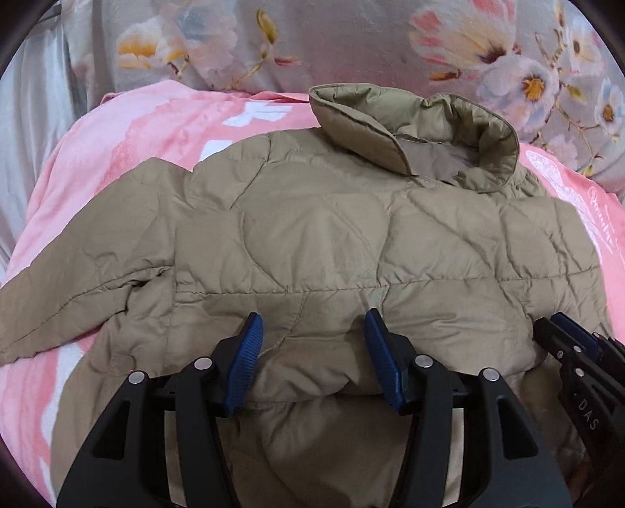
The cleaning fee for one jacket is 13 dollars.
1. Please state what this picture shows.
The picture shows an olive-beige quilted jacket with a high collar laid out on pink and white fabric, with black and blue gripper jaws in the foreground.
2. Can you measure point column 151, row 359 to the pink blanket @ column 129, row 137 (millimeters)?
311 mm
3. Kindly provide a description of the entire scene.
A quilted olive-beige garment with a stand-up collar lies on pink and white fabric, with one sleeve extending to the left. Behind it is a greyish cloth printed with pale flowers. Black gripper parts with blue pads reach in from the bottom and the right side of the view.
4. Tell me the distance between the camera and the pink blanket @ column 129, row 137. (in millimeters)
235 mm
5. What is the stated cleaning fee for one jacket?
The stated cleaning fee is 13 dollars.
